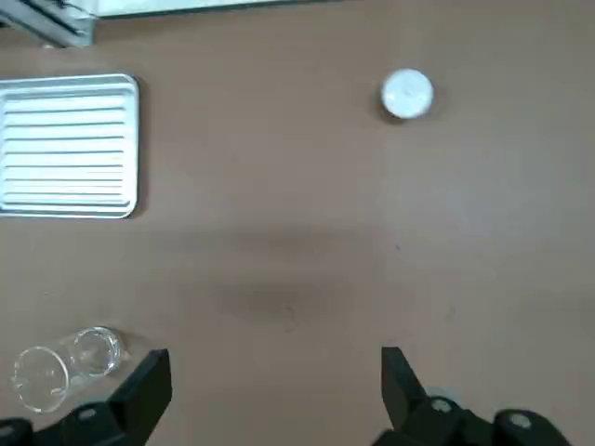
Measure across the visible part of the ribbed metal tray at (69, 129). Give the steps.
Physical span ≈ 19.7 cm
Edges: (69, 77), (69, 216)
Apparent span = 216 - 77 = 139 px
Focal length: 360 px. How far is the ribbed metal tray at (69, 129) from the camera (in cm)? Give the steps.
Distance from the camera = focal length · physical span / apparent span = 360 · 19.7 / 139 = 51.0 cm
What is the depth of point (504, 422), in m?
0.090
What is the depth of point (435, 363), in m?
0.428
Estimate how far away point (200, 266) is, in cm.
48.2
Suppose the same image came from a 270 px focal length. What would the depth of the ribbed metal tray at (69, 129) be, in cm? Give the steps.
Distance from the camera = focal length · physical span / apparent span = 270 · 19.7 / 139 = 38.3 cm
